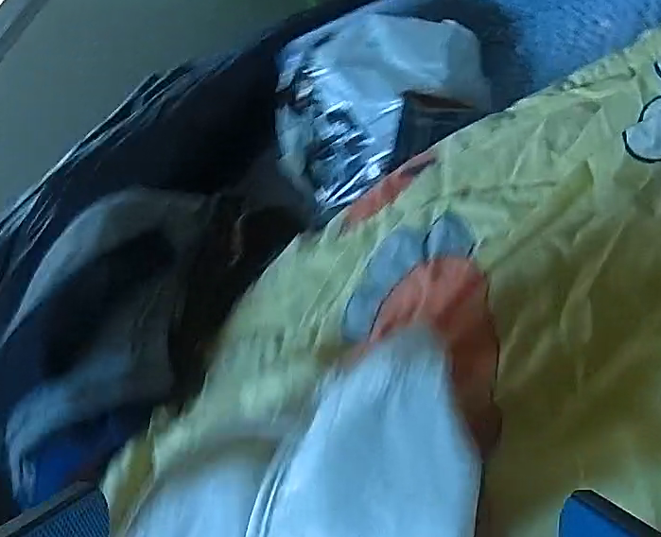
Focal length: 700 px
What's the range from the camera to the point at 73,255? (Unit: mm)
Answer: approx. 556 mm
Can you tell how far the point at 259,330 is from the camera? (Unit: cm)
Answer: approx. 46 cm
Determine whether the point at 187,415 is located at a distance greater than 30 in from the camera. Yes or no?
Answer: no
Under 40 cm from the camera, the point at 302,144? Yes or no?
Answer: no
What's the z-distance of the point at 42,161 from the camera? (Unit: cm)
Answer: approx. 185 cm
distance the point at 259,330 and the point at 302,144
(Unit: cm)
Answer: approx. 18 cm
